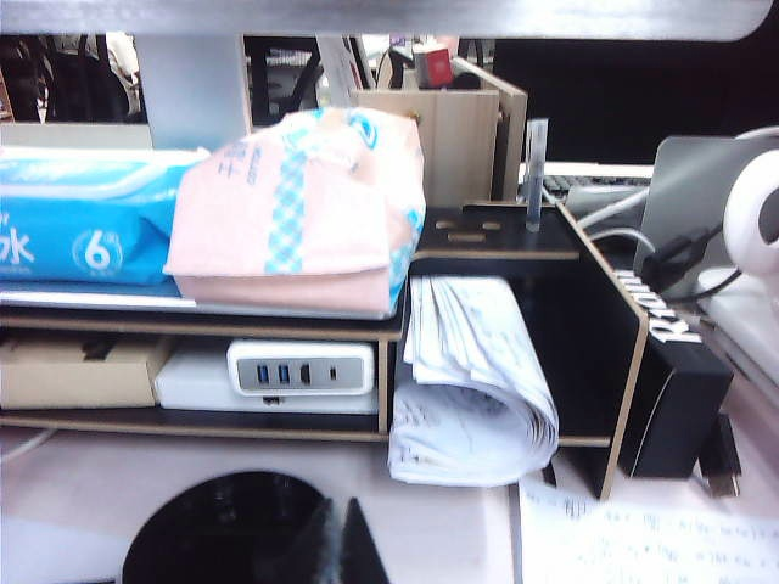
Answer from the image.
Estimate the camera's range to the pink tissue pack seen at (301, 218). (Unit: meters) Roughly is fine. Close to 0.27 meters.
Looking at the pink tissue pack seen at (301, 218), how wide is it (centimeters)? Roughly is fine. My estimate is 13 centimeters.
